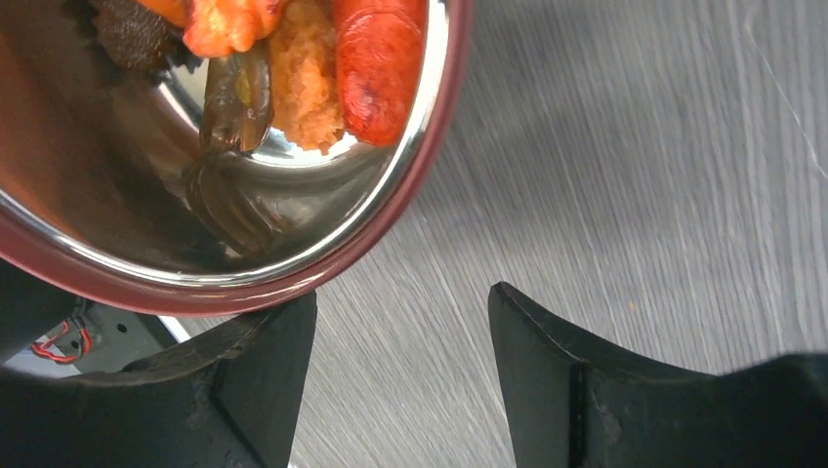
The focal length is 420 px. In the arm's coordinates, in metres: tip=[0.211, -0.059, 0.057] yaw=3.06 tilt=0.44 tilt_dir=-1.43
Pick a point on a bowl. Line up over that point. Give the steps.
Bowl: pixel (171, 233)
Where the gripper would land: (413, 230)
Error right in the image ≈ -0.060 m
Error up in the image ≈ 0.033 m
Image right, in the arm's axes = (cos(yaw), sin(yaw)) = (cos(3.06), sin(3.06)) = (-0.997, 0.082)
Image up, in the arm's axes = (-sin(yaw), cos(yaw)) = (-0.082, -0.997)
Move = error right × image right + error up × image up = -0.060 × (-0.997, 0.082) + 0.033 × (-0.082, -0.997) = (0.057, -0.038) m
Goal = tip + move = (0.211, -0.059) + (0.057, -0.038) = (0.268, -0.097) m
Distance to move = √(0.057² + (-0.038)²) = 0.069 m
Lined up already (within 0.02 m)? 0.069 ≥ 0.02, so no
